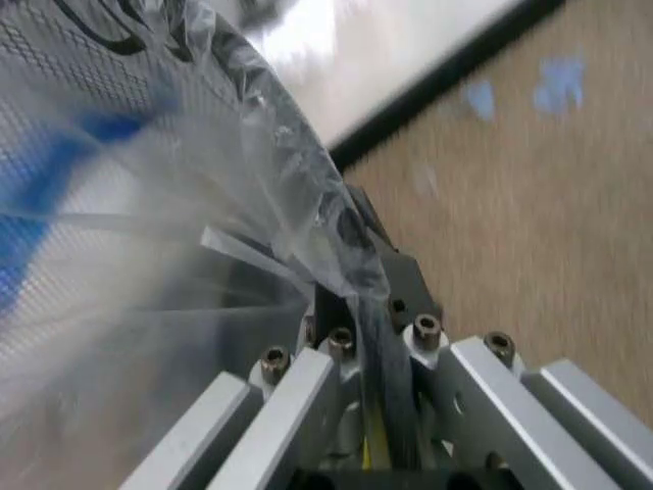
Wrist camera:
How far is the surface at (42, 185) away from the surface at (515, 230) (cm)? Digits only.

43

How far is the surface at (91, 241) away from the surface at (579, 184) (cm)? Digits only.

47

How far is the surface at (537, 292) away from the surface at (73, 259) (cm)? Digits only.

41

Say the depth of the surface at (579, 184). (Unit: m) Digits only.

0.38

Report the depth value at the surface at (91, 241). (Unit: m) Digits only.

0.18

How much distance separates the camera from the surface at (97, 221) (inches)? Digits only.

7

